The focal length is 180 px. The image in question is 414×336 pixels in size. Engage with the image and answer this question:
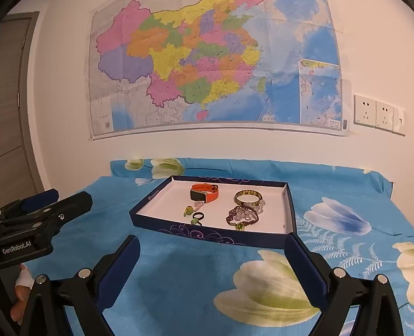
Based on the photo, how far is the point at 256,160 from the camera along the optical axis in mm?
501

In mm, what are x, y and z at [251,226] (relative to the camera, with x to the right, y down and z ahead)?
(80, 103, 297)

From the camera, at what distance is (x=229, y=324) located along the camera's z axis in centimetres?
13.5

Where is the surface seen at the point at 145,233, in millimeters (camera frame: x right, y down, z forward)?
(-115, 118, 297)

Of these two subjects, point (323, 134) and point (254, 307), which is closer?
point (254, 307)

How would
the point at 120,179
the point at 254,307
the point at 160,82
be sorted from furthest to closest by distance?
1. the point at 120,179
2. the point at 160,82
3. the point at 254,307

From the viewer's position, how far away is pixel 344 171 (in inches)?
16.28

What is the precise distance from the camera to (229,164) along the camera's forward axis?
0.510m

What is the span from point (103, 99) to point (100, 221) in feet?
1.620

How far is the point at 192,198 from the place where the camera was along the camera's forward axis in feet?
1.301

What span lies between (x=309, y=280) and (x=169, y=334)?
0.544 feet

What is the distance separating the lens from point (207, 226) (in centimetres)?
31.0

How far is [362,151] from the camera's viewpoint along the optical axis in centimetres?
39.2

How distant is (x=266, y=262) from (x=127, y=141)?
0.597m

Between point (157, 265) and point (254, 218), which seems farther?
point (254, 218)

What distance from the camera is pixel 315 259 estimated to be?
68 millimetres

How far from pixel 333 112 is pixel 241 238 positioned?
1.408 feet
